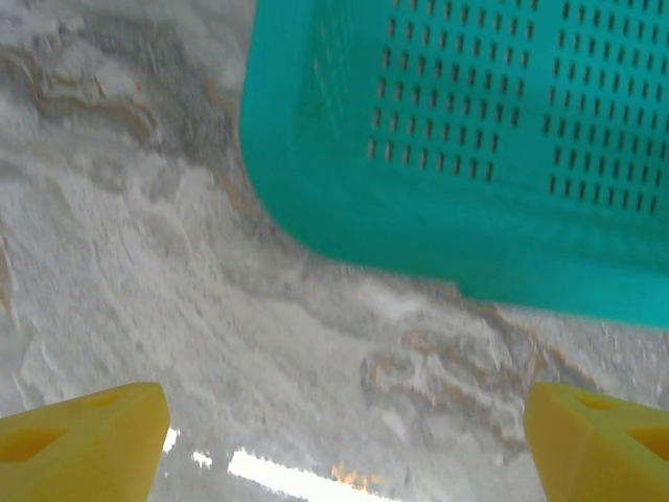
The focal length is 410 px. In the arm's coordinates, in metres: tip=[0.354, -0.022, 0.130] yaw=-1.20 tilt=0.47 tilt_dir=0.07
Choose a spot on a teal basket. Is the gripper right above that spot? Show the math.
Teal basket: pixel (475, 143)
Spot straight below the gripper: (311, 322)
Gap right in the picture ≈ 0.085 m
Gap up in the picture ≈ 0.091 m
Picture right, in the arm's axes = (cos(yaw), sin(yaw)) = (cos(-1.20), sin(-1.20)) = (0.362, -0.932)
Picture up, in the arm's axes = (-sin(yaw), cos(yaw)) = (0.932, 0.362)
Move = gap right · picture right + gap up · picture up = 0.085 · (0.362, -0.932) + 0.091 · (0.932, 0.362) = (0.116, -0.046) m
Goal = tip + move = (0.354, -0.022) + (0.116, -0.046) = (0.470, -0.068) m
Length of the move = √(0.116² + (-0.046)²) = 0.125 m
Lined up (within 0.02 m)? 0.125 ≥ 0.02, so no
